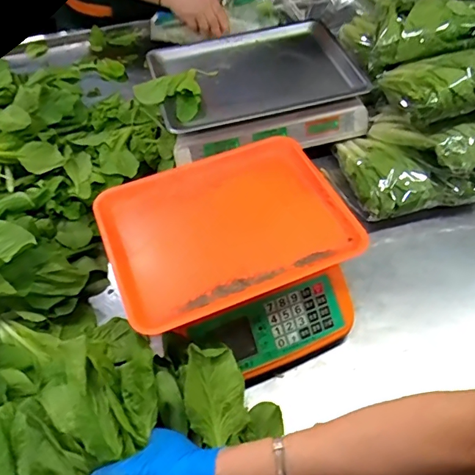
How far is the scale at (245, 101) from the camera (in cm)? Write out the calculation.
Endpoints: (161, 114), (365, 74)
Physical size ≈ 37.0 cm
Size in the image = √((365 - 161)² + (114 - 74)²) = 208 px
Focal length ≈ 460 px
Depth = focal length · physical size / size in the image = 460 · 37.0 / 208 = 81.8 cm
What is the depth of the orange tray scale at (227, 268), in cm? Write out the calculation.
Endpoints: (121, 304), (363, 227)
Physical size ≈ 34.2 cm
Size in the image = √((363 - 121)² + (304 - 227)²) = 254 px
Depth = focal length · physical size / size in the image = 460 · 34.2 / 254 = 61.9 cm
